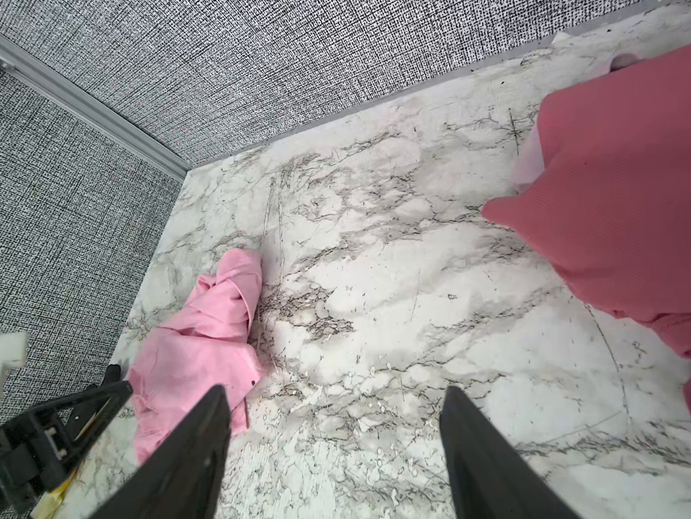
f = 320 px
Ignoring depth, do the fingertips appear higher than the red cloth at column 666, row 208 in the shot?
no

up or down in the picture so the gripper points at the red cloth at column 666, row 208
up

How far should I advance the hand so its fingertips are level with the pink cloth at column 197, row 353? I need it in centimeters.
approximately 23.7 cm

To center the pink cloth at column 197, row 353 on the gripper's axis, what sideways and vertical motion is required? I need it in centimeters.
17.3 cm left / 23.8 cm down

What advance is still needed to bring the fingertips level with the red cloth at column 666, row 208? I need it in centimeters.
approximately 9.9 cm

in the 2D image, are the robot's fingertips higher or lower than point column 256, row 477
higher

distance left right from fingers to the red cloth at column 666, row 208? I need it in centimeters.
18.5 cm right

